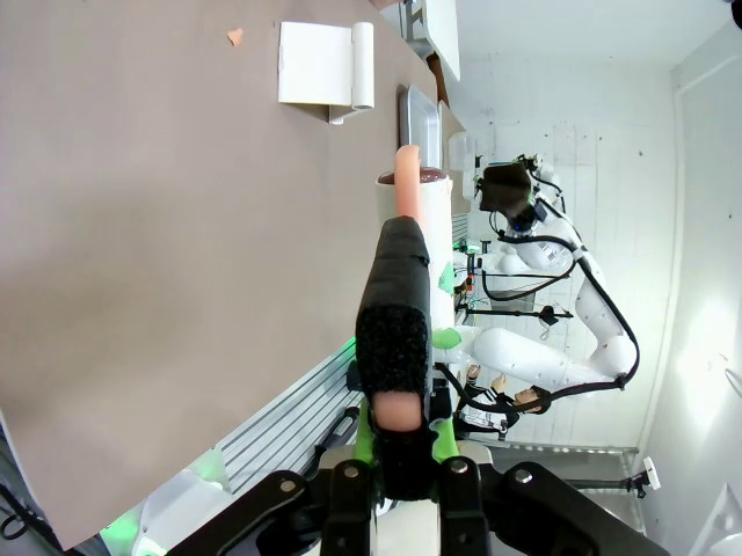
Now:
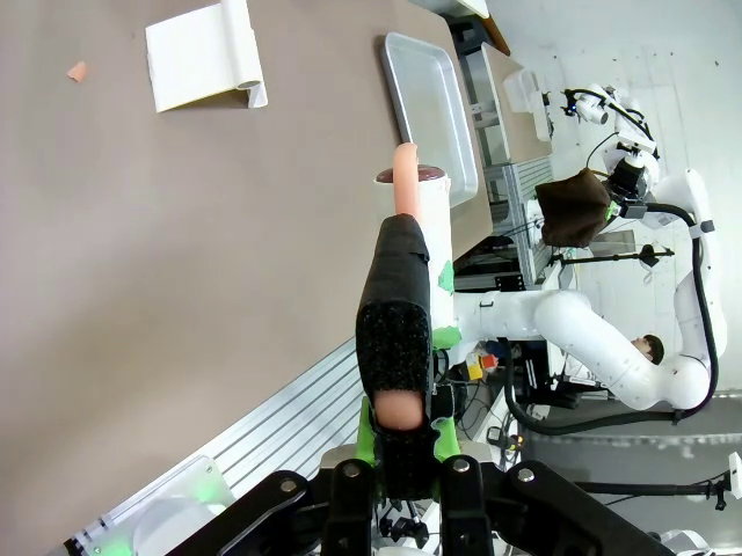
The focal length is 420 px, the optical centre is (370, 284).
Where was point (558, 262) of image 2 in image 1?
[463, 310]
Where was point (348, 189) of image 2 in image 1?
[368, 210]
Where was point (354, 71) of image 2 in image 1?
[383, 111]
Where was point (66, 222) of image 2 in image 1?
[204, 173]
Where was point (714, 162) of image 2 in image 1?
[620, 241]
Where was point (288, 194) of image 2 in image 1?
[337, 203]
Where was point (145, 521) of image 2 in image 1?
[157, 497]
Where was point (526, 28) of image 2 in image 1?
[471, 92]
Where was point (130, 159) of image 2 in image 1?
[255, 135]
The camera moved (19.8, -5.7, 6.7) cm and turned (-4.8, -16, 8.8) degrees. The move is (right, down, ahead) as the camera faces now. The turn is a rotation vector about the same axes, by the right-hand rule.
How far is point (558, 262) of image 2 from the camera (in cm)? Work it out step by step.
Same point in image 1: (463, 310)
Lens distortion: too large to triangulate
Depth ≈ 228.5 cm
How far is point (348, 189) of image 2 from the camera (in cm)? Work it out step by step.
Same point in image 1: (368, 210)
Lens distortion: small
With the camera's turn undone = (368, 210) rotated by (4.8, 16, -8.8) degrees = (474, 162)
Shift in x = 474 − 348 = 126 px
Pixels from centre = 474 − 370 = 104 px
Depth = (focal length × move right − pixels from centre × move ahead) / shift = (420 × 19.8 − 104 × 6.7) / 126 = (8316 − 696.8) / 126 = 7619.2 / 126 = 60.5 cm
